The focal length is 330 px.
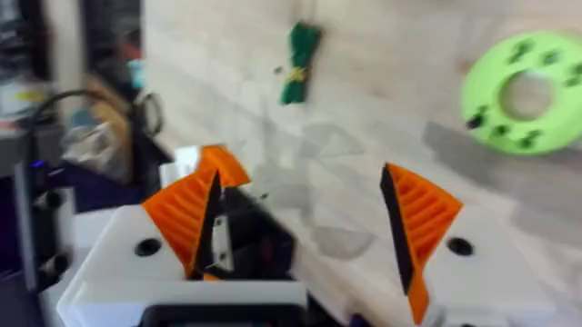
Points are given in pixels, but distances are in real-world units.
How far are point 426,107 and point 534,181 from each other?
109 mm

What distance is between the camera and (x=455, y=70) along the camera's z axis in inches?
11.66

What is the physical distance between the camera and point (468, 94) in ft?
0.896

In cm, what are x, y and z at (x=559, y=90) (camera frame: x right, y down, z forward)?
(18.2, -4.7, 22.9)

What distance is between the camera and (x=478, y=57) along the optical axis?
0.920ft

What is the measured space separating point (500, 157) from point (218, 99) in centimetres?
46.7

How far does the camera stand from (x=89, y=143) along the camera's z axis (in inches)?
54.83

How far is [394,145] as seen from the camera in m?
0.356

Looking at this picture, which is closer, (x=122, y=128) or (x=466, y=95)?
(x=466, y=95)

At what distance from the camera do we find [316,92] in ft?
1.400

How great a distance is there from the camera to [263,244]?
1.847 ft

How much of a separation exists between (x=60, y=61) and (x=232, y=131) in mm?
2162

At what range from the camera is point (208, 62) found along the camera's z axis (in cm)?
61.2

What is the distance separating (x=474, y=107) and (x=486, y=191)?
0.079 metres

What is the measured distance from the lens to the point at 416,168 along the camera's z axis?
1.122 feet

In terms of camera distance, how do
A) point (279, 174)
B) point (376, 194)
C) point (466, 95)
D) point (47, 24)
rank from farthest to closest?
point (47, 24), point (279, 174), point (376, 194), point (466, 95)

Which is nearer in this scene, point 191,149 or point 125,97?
point 191,149

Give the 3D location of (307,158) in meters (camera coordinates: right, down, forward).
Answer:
(0.018, 0.000, 0.460)

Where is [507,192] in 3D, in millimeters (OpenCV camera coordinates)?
(181, 29, 283)

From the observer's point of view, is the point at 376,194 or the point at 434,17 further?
the point at 376,194

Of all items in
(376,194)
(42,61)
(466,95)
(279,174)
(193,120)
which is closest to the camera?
(466,95)

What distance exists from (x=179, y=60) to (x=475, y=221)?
69.3 centimetres

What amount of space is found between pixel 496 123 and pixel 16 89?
410.0 cm
